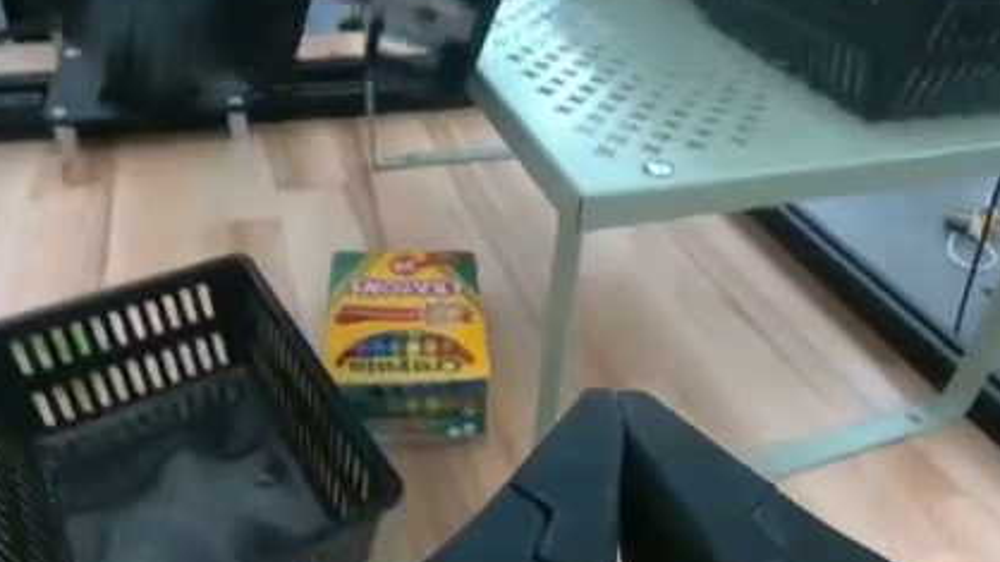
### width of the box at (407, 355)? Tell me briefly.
My estimate is 7.1 cm.

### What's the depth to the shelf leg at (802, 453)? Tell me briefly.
The depth is 35.3 cm.

